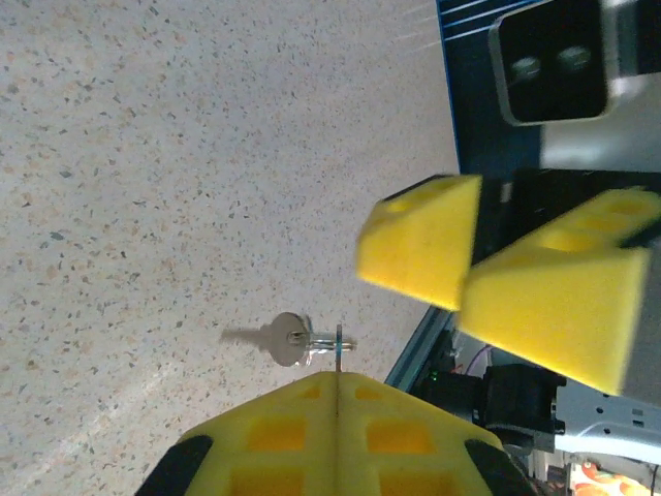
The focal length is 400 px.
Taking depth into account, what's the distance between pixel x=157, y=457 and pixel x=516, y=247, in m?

0.200m

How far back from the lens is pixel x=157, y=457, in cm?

20.2cm

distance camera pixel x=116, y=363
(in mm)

185mm

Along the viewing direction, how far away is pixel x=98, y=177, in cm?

17.9cm

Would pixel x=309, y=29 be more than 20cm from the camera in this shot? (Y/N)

Y

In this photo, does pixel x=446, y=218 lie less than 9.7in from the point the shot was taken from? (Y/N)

Y

